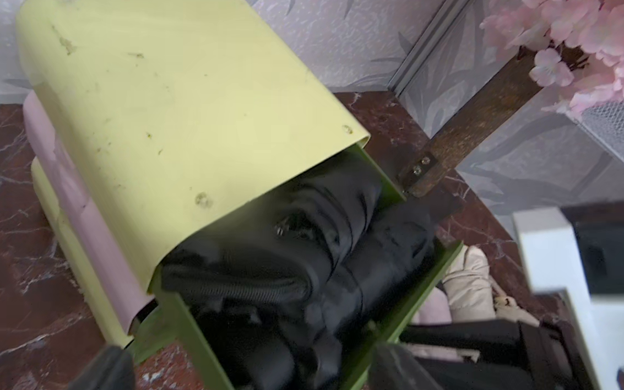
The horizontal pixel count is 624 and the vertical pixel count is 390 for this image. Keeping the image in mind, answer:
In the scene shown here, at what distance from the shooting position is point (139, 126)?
0.631ft

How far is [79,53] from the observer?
0.647 ft

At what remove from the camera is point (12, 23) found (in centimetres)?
37.0

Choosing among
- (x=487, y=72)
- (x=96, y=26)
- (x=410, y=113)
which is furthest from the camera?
(x=410, y=113)

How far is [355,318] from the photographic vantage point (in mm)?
232

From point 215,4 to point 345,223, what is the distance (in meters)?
0.204

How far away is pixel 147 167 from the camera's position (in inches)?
7.27

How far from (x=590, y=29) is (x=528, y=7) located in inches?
2.88

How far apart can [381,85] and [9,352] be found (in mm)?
807

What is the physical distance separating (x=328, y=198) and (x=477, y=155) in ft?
2.176

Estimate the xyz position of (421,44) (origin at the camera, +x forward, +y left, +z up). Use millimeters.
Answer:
(826, -231, 310)

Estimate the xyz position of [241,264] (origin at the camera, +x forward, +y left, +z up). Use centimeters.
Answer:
(19.6, 3.8, -3.3)

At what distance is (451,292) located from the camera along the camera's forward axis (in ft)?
1.677

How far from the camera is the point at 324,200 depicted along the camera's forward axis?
8.97 inches

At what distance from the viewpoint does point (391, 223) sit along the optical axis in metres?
0.274

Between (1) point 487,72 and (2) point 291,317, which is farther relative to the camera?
(1) point 487,72

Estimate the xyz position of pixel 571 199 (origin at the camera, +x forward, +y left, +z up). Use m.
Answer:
(0.708, -0.428, -0.001)

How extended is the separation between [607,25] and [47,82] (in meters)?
0.480

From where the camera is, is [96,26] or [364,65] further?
[364,65]

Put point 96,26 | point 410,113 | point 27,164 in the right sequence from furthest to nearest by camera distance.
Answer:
point 410,113, point 27,164, point 96,26

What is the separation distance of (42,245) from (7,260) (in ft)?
0.101

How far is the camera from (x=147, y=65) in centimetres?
21.8
